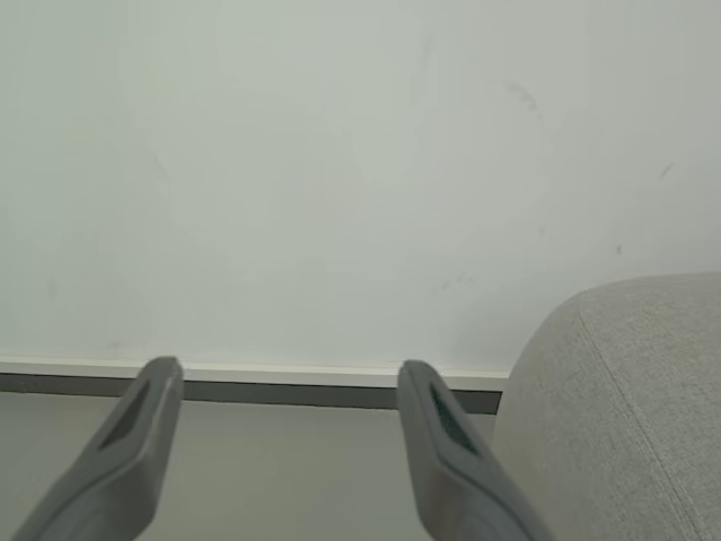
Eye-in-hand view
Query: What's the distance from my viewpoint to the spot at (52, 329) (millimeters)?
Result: 801 mm.
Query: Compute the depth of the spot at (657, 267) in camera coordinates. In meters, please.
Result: Close to 0.701 m.
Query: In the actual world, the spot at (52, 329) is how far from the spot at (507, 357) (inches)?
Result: ~26.7 in
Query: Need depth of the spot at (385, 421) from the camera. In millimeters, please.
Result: About 797 mm.
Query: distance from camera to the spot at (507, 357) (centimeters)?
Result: Approximately 77.3 cm.
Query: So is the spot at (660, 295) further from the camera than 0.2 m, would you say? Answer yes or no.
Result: Yes.
